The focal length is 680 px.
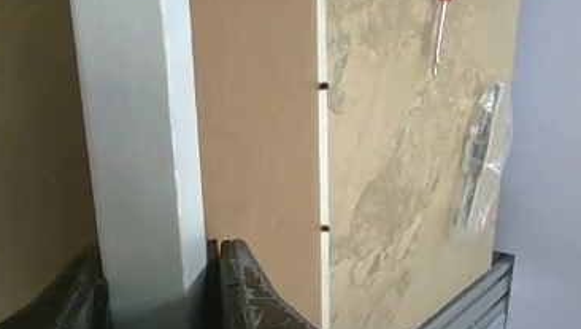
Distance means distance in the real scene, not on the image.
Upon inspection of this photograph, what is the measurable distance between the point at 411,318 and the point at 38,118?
18.61 inches

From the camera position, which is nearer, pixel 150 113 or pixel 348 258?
pixel 150 113

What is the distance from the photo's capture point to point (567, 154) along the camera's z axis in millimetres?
782

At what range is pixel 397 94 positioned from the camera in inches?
21.94

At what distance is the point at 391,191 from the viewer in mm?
580

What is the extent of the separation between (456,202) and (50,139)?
491 millimetres

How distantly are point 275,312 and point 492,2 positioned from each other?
63.5 centimetres

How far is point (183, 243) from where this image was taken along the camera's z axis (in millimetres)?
115

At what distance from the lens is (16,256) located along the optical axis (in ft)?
0.956

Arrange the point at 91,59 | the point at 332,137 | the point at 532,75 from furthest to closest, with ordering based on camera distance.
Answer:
the point at 532,75, the point at 332,137, the point at 91,59

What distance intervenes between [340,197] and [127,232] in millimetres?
403

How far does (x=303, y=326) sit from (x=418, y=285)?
58.4 centimetres

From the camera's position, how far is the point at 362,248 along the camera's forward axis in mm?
557

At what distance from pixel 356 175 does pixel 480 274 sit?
1.098 feet

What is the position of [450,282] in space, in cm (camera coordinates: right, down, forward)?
(16.0, 12.0, 72.9)

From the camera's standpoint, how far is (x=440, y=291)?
2.337 ft

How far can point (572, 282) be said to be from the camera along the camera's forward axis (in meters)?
0.812

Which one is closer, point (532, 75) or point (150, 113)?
point (150, 113)

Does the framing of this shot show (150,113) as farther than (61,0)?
No

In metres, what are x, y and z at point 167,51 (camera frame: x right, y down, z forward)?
(-0.020, -0.018, 0.105)

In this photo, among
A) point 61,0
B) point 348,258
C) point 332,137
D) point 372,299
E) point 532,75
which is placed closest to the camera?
point 61,0

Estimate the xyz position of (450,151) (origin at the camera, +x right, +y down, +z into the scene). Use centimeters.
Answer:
(14.7, -1.3, 66.4)

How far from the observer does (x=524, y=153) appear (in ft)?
2.647
